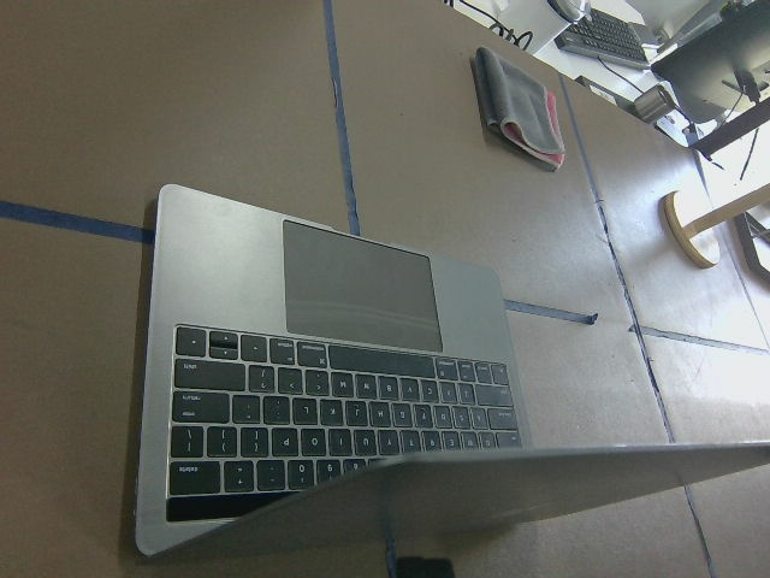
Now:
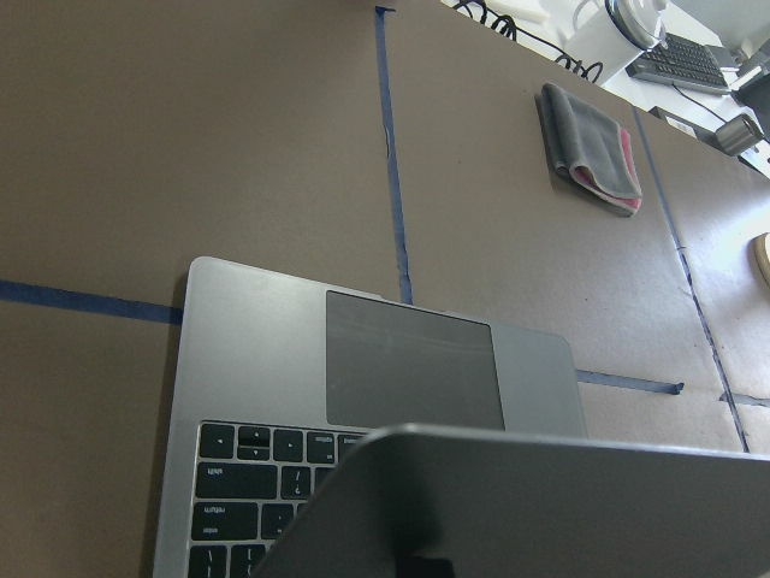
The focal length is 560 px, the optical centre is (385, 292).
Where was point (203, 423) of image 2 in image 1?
[178, 326]
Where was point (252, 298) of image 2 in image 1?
[216, 222]
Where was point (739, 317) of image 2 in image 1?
[649, 263]
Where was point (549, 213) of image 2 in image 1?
[481, 164]
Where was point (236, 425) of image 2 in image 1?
[207, 329]
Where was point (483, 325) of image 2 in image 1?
[423, 257]
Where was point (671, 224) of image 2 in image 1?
[591, 180]
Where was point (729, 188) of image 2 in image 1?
[644, 151]
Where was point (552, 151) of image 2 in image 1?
[485, 109]
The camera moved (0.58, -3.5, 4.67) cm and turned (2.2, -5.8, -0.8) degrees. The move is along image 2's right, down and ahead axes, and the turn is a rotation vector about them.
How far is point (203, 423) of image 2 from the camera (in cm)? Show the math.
Match in image 1: (178, 326)
Lens distortion: small
With the camera's turn undone = (178, 326) rotated by (-2.2, 5.8, 0.8) degrees = (239, 344)
Shift in y = 344 - 423 = -79 px
Pixels from centre = 344 - 292 = 52 px
Depth = (focal length * move down - pixels from centre * move ahead) / shift = (560 * (-3.5) - 52 * 4.67) / (-79) = (-1960 - 242.84) / (-79) = -2202.84 / (-79) = 27.9 cm
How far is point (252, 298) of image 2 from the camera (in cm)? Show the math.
Match in image 1: (216, 222)
Lens distortion: small
With the camera's turn undone = (216, 222) rotated by (-2.2, 5.8, 0.8) degrees = (278, 243)
Shift in y = 243 - 298 = -55 px
Pixels from centre = 243 - 292 = -49 px
Depth = (focal length * move down - pixels from centre * move ahead) / shift = (560 * (-3.5) - (-49) * 4.67) / (-55) = (-1960 - (-228.83)) / (-55) = -1731.17 / (-55) = 31.5 cm
